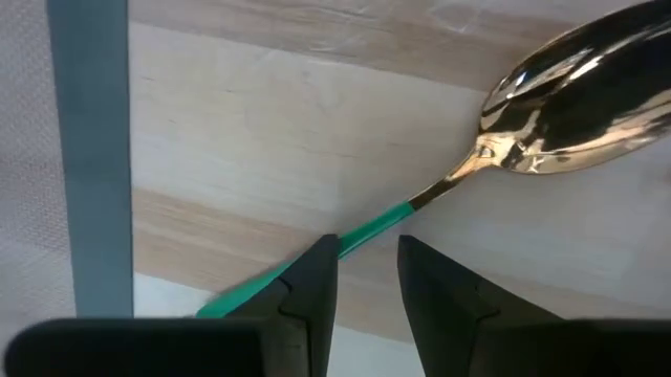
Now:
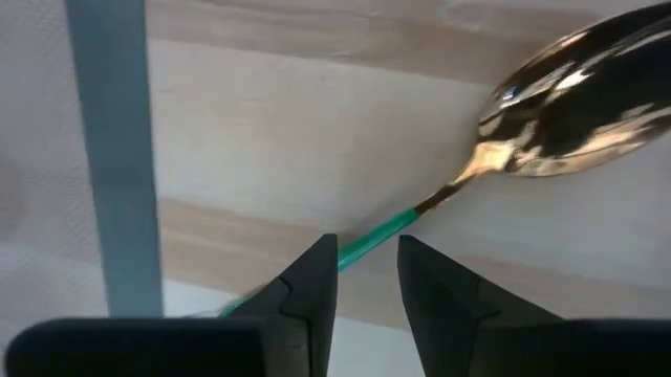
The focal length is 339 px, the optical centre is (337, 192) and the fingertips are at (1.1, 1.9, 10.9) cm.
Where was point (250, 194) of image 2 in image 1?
[228, 187]
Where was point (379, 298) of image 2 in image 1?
[371, 305]
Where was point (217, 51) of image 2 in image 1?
[201, 40]
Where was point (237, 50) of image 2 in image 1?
[222, 40]
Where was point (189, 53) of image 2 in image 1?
[172, 41]
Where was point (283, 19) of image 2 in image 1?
[268, 11]
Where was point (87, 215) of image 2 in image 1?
[57, 202]
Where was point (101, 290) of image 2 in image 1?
[69, 283]
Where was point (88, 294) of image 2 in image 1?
[55, 287]
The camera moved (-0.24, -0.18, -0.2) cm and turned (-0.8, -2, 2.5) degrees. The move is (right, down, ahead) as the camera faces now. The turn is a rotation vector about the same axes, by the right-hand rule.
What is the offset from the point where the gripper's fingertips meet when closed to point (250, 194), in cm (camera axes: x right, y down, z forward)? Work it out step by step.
Same point in image 1: (228, 187)
Lens distortion: small
Without the rotation = (228, 187) rotated by (0.8, 2, -2.5) degrees = (241, 187)
Disparity in x = 241 − 250 = -9 px, too small to triangulate
Depth ≈ 11.8 cm
Right of the camera = (x − centre x) × depth ÷ focal length = (250 − 337) × 11.8 ÷ 339 = -3.0 cm
Down from the camera = (y − centre y) × depth ÷ focal length = (194 − 192) × 11.8 ÷ 339 = 0.1 cm
Offset = (right, down, depth) − fingertips = (-3.0, 0.1, 11.8) − (1.1, 1.9, 10.9) = (-4.1, -1.8, 0.9) cm
Would the fingertips close on that exact spot? maybe
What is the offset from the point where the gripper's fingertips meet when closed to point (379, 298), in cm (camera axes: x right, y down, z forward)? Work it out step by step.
Same point in image 1: (371, 305)
Lens distortion: small
Without the rotation = (371, 305) rotated by (0.8, 2, -2.5) degrees = (388, 298)
Disparity in x = 388 − 379 = 9 px, too small to triangulate
Depth ≈ 12.5 cm
Right of the camera = (x − centre x) × depth ÷ focal length = (379 − 337) × 12.5 ÷ 339 = 1.5 cm
Down from the camera = (y − centre y) × depth ÷ focal length = (298 − 192) × 12.5 ÷ 339 = 3.9 cm
Offset = (right, down, depth) − fingertips = (1.5, 3.9, 12.5) − (1.1, 1.9, 10.9) = (0.4, 2.0, 1.6) cm
Would the fingertips close on that exact spot? no
